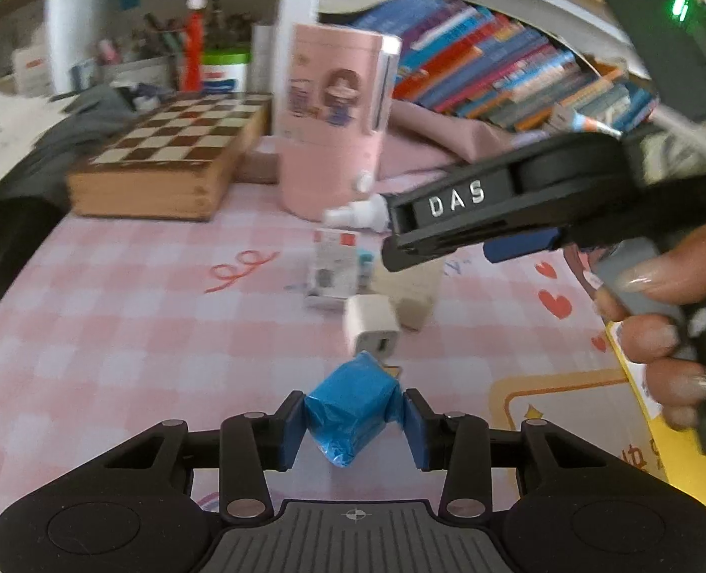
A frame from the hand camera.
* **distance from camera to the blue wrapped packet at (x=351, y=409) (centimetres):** 12.6
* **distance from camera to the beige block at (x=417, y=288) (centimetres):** 22.9
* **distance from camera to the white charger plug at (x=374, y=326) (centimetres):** 20.3
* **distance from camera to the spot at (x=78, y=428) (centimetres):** 14.9
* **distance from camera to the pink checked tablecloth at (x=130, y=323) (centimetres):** 20.7
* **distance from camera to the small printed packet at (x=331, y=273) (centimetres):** 23.8
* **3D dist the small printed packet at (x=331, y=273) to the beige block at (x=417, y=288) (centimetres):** 5.4
